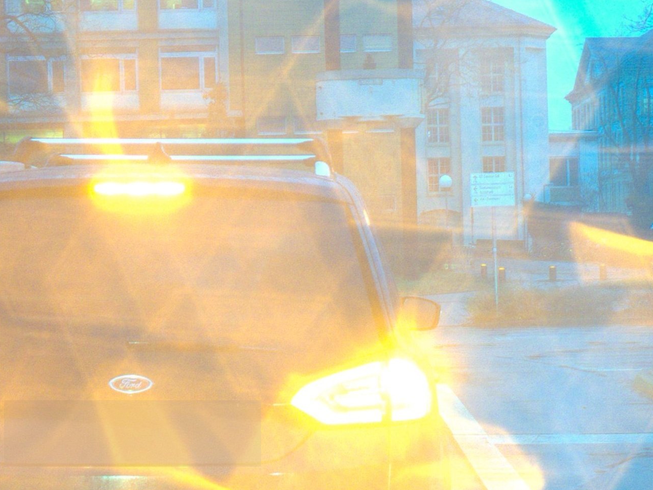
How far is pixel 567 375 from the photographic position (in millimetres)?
12673

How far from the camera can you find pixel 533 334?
12.7 metres

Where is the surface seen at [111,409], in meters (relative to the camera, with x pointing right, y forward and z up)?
(-0.59, 4.74, -0.45)

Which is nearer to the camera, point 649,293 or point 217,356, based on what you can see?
point 217,356

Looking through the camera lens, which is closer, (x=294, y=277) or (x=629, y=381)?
(x=294, y=277)

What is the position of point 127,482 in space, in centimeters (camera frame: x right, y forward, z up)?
(-54, 469, -64)

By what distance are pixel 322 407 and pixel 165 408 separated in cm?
43

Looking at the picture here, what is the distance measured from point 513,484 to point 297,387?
808 centimetres

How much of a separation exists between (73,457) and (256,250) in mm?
746

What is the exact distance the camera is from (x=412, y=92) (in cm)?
5662

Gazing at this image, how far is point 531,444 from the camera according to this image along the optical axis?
41.1 ft

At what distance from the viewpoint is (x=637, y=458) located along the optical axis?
41.0 ft

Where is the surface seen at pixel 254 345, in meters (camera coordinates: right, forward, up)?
(-0.20, 4.76, -0.27)

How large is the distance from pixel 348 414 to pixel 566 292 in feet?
26.5

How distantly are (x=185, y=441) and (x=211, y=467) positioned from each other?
0.32ft

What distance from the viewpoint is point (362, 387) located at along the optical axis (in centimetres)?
477

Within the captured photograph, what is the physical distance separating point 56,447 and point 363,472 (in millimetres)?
838

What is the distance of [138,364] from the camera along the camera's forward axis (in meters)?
4.76

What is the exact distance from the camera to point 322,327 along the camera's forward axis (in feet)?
15.6

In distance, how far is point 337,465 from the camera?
15.4 feet

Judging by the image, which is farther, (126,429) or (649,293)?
(649,293)
